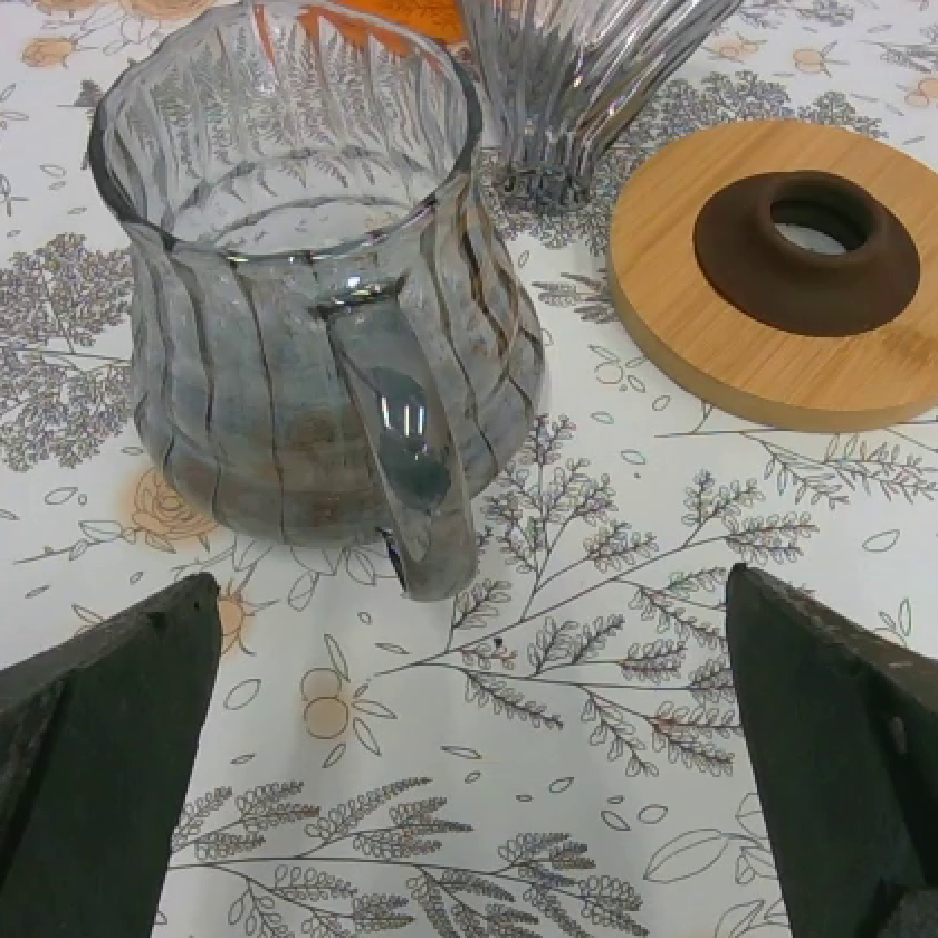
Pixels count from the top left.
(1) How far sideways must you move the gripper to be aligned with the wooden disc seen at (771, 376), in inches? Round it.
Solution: right 3 inches
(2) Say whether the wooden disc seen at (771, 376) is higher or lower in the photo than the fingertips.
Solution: higher
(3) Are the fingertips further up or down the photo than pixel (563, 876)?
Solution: up
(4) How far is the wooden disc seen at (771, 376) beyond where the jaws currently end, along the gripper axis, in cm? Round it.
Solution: ~10 centimeters
